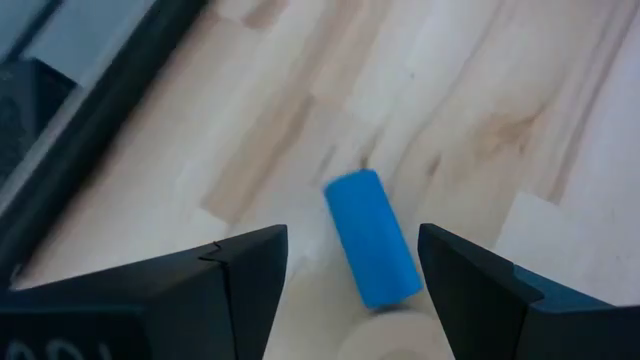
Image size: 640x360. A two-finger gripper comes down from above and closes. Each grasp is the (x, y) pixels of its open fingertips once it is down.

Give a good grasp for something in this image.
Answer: [[322, 254], [418, 219]]

